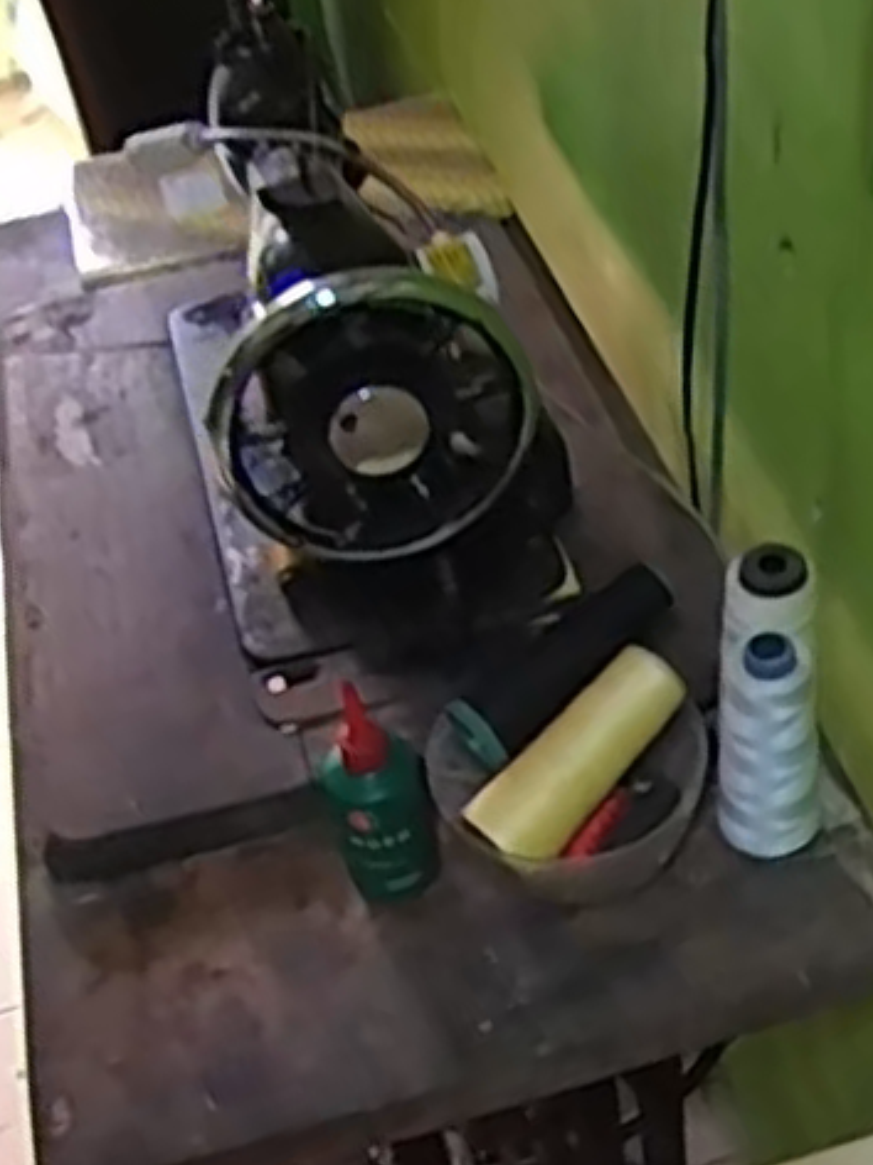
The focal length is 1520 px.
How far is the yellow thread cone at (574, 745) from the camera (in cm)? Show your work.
Endpoints: (493, 849), (674, 669)
Physical span ≈ 11.2 cm
Span in pixels = √((674 − 493)² + (849 − 669)²) = 255 px
Depth = focal length × physical span / span in pixels = 1520 × 11.2 / 255 = 66.8 cm
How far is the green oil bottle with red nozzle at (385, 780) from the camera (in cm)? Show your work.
Endpoints: (344, 681), (417, 895)
Physical span ≈ 10.1 cm
Span in pixels = √((417 − 344)² + (895 − 681)²) = 226 px
Depth = focal length × physical span / span in pixels = 1520 × 10.1 / 226 = 67.9 cm
